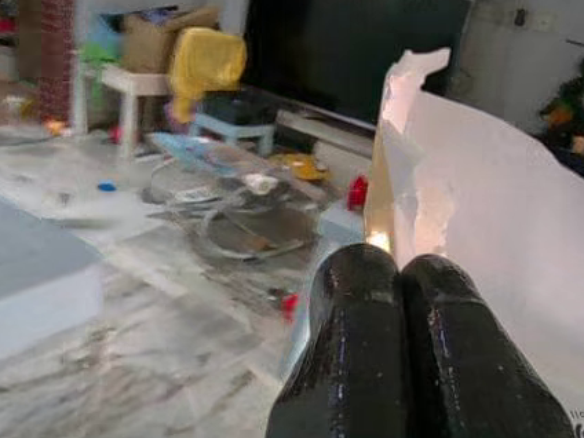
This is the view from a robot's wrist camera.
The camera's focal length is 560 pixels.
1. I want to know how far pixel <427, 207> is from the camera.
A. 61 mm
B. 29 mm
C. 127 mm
C
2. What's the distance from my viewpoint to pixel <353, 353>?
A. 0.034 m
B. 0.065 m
B
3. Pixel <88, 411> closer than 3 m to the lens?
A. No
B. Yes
B
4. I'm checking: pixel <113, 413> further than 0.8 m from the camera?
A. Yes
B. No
A
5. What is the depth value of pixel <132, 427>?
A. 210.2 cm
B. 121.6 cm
B
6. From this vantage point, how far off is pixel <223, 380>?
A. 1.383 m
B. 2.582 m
A
